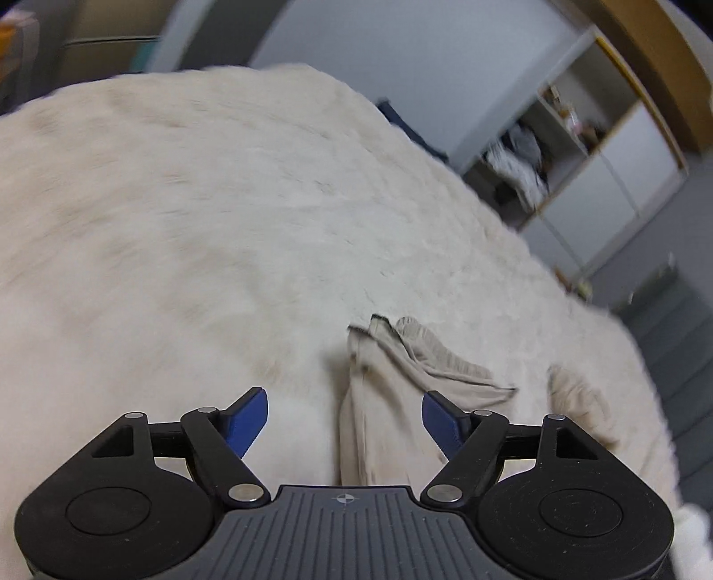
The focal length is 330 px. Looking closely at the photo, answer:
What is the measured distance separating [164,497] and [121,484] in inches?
0.42

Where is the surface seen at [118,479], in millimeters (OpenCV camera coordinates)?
(-49, 35, 53)

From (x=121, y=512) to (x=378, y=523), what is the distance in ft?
0.160

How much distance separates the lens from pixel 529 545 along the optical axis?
0.041m

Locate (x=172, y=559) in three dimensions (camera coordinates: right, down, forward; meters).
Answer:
(-0.028, 0.039, 0.038)

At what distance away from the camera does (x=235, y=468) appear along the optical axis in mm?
68

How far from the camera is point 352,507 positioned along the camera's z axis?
5.5cm

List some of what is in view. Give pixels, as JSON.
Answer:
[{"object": "fluffy cream blanket", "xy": [201, 201]}, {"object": "beige garment", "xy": [388, 393]}]

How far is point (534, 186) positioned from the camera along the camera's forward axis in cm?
193.1

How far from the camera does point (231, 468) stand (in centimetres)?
6.8

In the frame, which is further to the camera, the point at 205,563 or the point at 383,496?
the point at 383,496

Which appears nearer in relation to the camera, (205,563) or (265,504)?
(205,563)

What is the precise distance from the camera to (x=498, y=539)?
0.145 ft

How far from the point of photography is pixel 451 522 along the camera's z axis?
0.165 feet

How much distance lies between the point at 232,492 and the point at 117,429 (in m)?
0.046

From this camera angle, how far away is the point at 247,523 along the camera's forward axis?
48 mm
